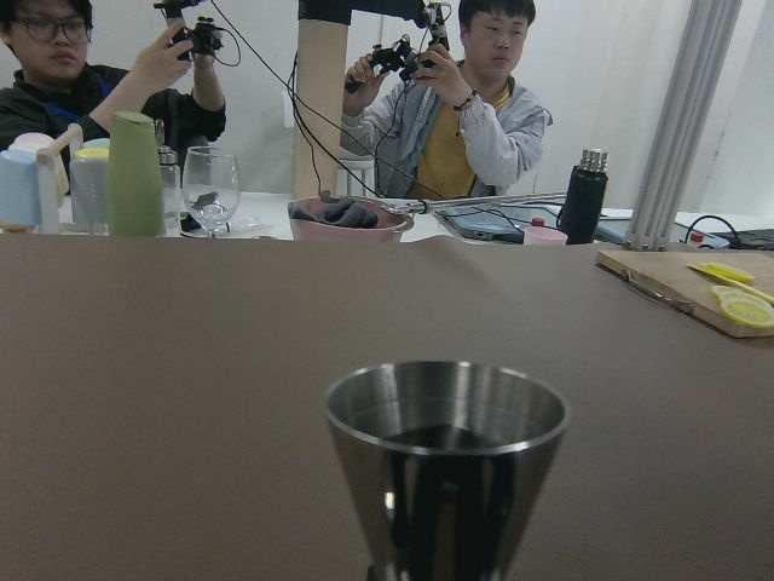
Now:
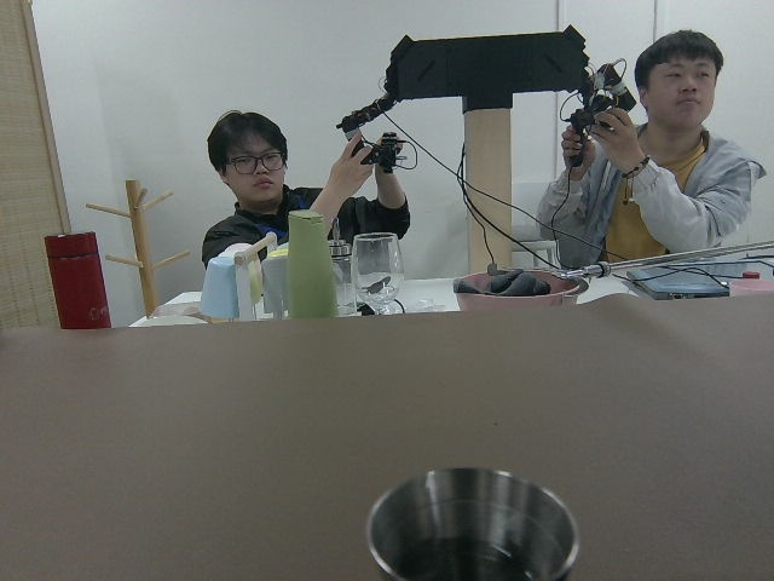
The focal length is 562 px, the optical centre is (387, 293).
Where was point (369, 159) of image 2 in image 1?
[189, 53]
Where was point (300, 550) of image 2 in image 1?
[182, 498]
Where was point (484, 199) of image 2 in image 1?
[314, 117]
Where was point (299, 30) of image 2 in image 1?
out of view
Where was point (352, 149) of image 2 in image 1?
[170, 37]
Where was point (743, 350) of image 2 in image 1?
[540, 298]
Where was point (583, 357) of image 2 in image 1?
[417, 298]
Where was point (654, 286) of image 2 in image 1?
[462, 223]
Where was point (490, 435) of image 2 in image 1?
[346, 375]
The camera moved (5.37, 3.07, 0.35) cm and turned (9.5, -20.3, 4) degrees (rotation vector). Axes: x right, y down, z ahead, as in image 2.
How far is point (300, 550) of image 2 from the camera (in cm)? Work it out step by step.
In image 1: (182, 498)
Lens distortion: small
Corrected for the turn = (182, 498) rotated by (-9.5, 20.3, -4) degrees = (401, 603)
Shift in x = 401 − 300 = 101 px
Pixels from centre = 401 − 387 = 14 px
Depth = (focal length × move right − pixels from centre × move ahead) / shift = (562 × 5.37 − 14 × 0.35) / 101 = (3017.94 − 4.9) / 101 = 3013.04 / 101 = 29.8 cm
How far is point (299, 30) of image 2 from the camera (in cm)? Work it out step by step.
In image 1: out of view, so can't triangulate
Depth by eye ≈ 238.0 cm
